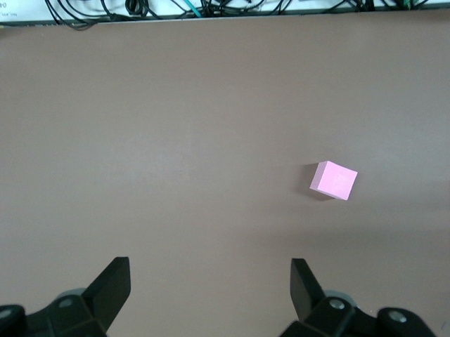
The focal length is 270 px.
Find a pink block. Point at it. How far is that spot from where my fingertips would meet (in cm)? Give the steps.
Where the fingertips would meet: at (210, 274), depth ≈ 16.4 cm
Pink block: at (333, 180), depth ≈ 53.7 cm
Forward = object depth − fingertip depth = 53.7 − 16.4 = 37.3 cm
Right of the fingertips ≈ 22.1 cm
Down from the fingertips ≈ -4.4 cm
Total distance = √(forward² + right² + down²) = √(37.3² + 22.1² + (-4.4)²) = 43.6 cm
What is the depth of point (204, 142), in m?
0.61
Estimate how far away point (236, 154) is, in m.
0.61
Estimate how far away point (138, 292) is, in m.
0.61
